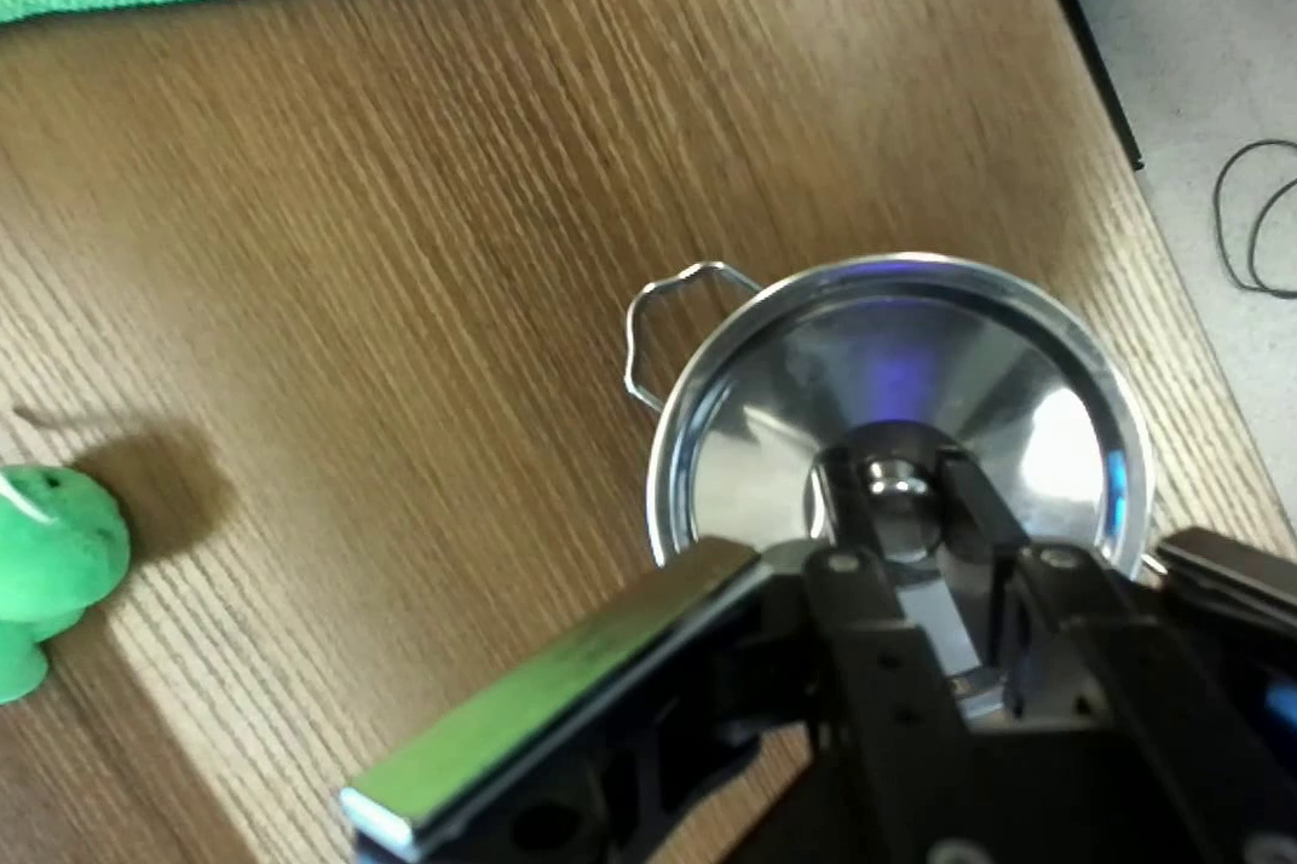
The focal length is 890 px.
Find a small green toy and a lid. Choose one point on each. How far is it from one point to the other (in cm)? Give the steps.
Small green toy: pixel (59, 545), depth ≈ 20.8 cm
Lid: pixel (909, 335), depth ≈ 18.5 cm
Offset in the image plane ≈ 20.1 cm
Depth offset = 20.8 − 18.5 = 2.3 cm
Total distance = √(offset in the image plane² + depth offset²) = √(20.1² + 2.3²) = 20.2 cm
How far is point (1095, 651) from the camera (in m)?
0.10
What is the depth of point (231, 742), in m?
0.24
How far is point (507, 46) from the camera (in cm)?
21.3
